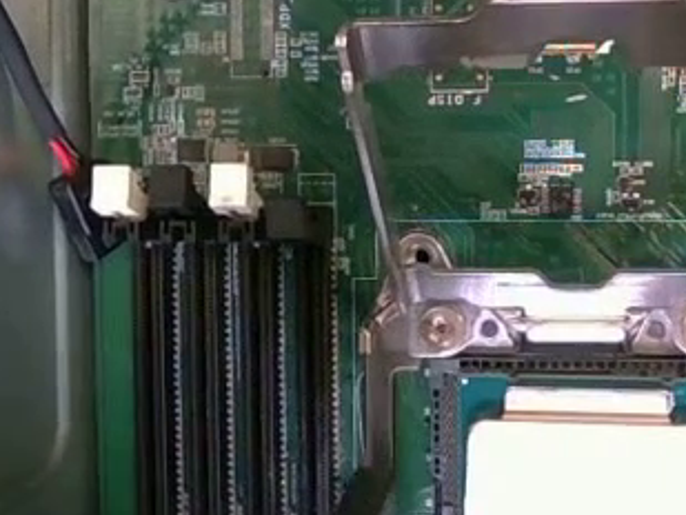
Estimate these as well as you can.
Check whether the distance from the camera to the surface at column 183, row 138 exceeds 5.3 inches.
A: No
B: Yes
B
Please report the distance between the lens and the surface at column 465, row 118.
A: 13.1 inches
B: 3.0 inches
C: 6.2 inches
C
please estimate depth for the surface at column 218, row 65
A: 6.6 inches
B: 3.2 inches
A
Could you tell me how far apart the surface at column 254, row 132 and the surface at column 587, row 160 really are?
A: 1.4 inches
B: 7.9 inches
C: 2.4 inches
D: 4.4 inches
C
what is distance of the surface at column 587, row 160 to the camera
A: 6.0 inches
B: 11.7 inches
A
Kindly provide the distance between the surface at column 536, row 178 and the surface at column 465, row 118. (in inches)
0.7 inches
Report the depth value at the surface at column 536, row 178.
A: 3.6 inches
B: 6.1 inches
B
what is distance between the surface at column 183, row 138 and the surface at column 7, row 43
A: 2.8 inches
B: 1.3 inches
B
